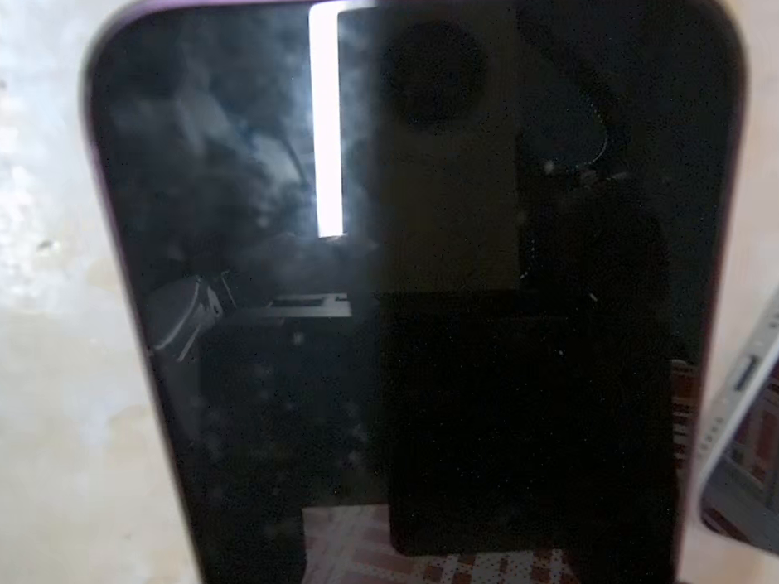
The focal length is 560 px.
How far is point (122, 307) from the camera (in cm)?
9.3
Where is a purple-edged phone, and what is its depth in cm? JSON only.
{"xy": [419, 176], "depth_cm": 6.8}
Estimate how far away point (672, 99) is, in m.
0.07
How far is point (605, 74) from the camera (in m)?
0.07
